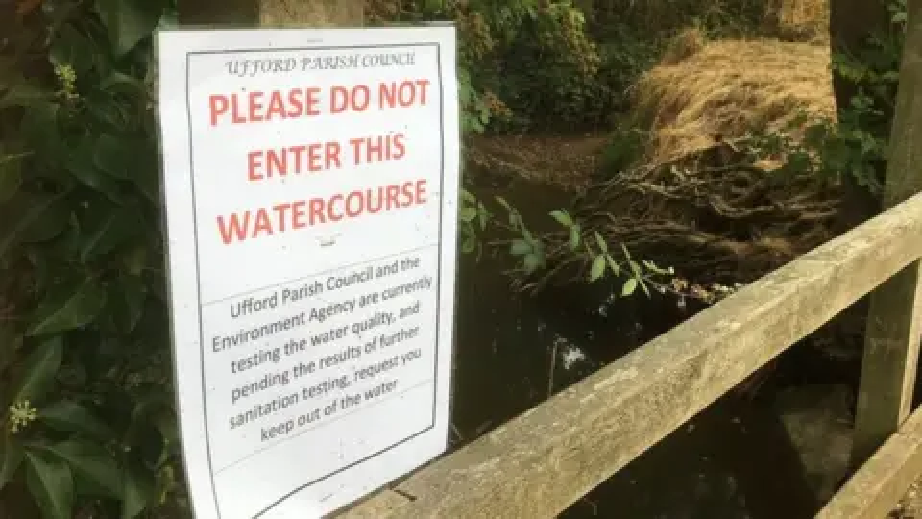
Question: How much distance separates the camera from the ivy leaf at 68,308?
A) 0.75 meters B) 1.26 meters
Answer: B) 1.26 meters

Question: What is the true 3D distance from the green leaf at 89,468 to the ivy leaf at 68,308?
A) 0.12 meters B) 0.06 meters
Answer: A) 0.12 meters

